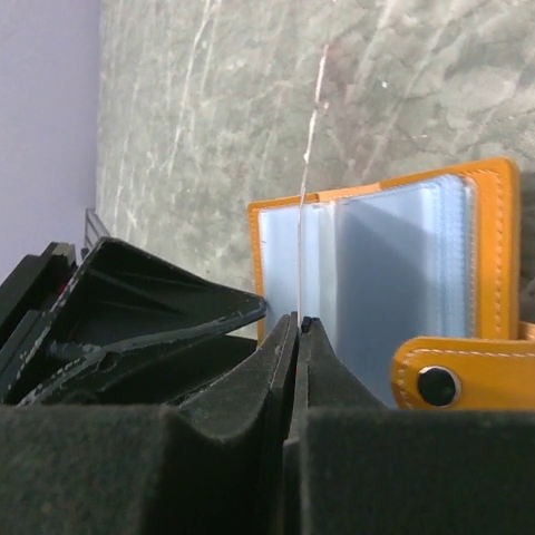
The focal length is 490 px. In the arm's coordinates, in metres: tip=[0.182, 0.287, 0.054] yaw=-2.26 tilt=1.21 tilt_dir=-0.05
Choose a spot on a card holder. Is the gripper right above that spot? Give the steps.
Card holder: at (496, 245)
Spot straight below the gripper: (371, 319)
Offset right in the image ≈ 0.050 m
Offset up in the image ≈ 0.024 m
Image right, in the arm's axes = (cos(yaw), sin(yaw)) = (cos(-2.26), sin(-2.26)) = (-0.636, -0.772)
Image up, in the arm's axes = (-sin(yaw), cos(yaw)) = (0.772, -0.636)
Move = offset right × image right + offset up × image up = 0.050 × (-0.636, -0.772) + 0.024 × (0.772, -0.636) = (-0.013, -0.054) m
Target = tip + move = (0.182, 0.287) + (-0.013, -0.054) = (0.169, 0.233) m
Length of the move = √((-0.013)² + (-0.054)²) = 0.056 m
Lined up (within 0.02 m)? 0.056 ≥ 0.02, so no
